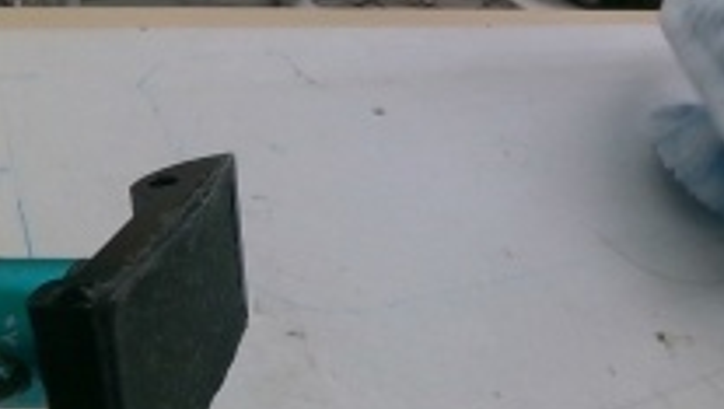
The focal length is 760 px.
- the spot at pixel (x=386, y=5) depth estimate: 234 cm.
- the spot at pixel (x=78, y=180) depth value: 26 cm.
- further back: the spot at pixel (x=624, y=75) or the spot at pixel (x=582, y=344): The spot at pixel (x=624, y=75).
- real distance the spot at pixel (x=624, y=75) to the spot at pixel (x=292, y=396): 30 cm.
- the spot at pixel (x=348, y=347) depth from viewpoint: 21 cm.
